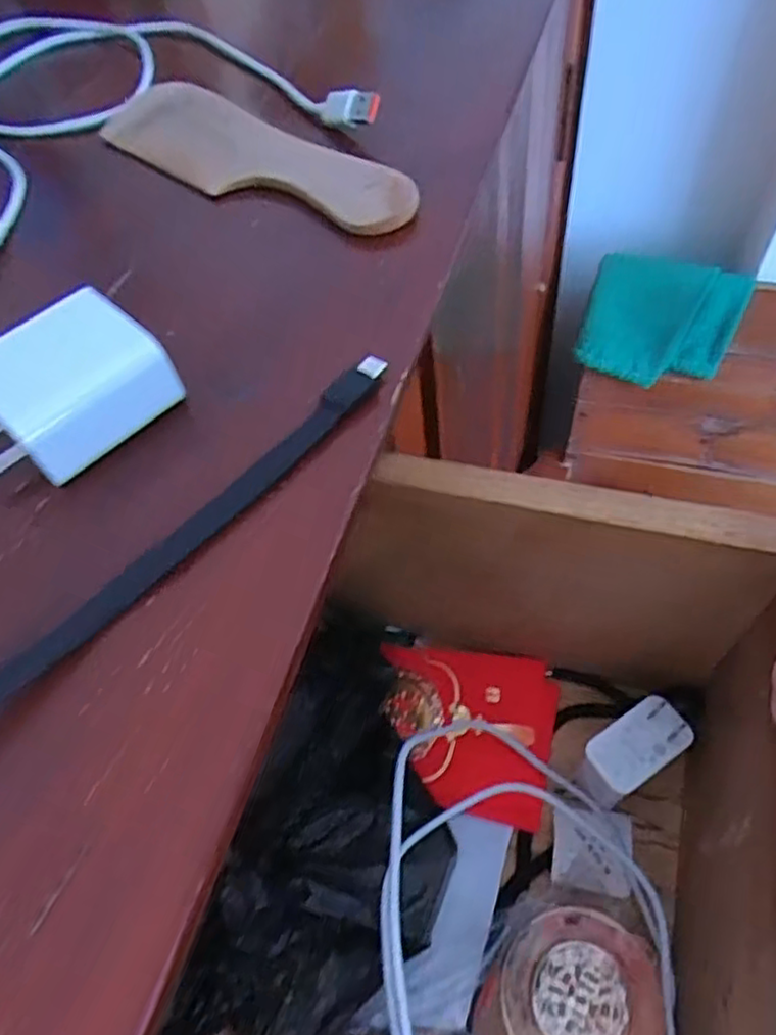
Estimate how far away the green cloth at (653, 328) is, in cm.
80.5
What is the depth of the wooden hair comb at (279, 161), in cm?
30.1
